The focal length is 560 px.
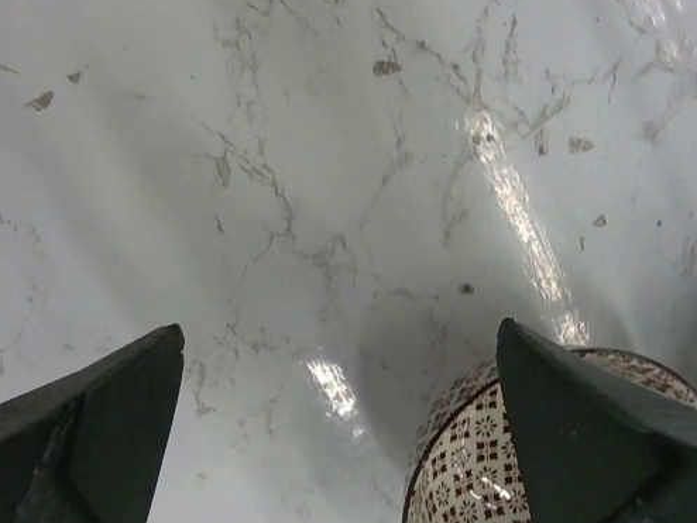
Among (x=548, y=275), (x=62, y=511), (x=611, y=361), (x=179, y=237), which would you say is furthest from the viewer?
(x=548, y=275)

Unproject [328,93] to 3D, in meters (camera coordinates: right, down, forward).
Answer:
(-0.008, -0.064, 0.210)

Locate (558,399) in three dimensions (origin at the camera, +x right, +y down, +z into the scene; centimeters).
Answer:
(4.0, 2.7, 10.6)

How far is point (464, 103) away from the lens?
217 millimetres

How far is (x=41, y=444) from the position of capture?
7.9cm

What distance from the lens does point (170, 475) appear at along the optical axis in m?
0.231

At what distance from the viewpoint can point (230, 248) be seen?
0.216m

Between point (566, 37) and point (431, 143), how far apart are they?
0.221 feet

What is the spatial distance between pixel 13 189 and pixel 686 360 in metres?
0.292

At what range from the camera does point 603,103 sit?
223 millimetres

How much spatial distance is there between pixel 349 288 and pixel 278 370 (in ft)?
0.147

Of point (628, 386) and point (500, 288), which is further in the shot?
point (500, 288)

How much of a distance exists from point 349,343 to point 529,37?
14.1 centimetres

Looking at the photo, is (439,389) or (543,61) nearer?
(543,61)

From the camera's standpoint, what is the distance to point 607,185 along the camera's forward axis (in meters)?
0.230

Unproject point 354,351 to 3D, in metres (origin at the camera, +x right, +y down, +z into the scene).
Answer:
(0.003, 0.038, 0.231)

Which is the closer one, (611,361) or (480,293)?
(611,361)

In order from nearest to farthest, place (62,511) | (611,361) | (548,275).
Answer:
(62,511) → (611,361) → (548,275)

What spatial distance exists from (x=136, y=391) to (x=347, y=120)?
0.441ft

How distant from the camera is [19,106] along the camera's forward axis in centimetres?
19.7

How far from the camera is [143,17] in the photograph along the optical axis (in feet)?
0.646

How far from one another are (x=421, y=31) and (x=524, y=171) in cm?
6.9

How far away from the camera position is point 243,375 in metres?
0.227
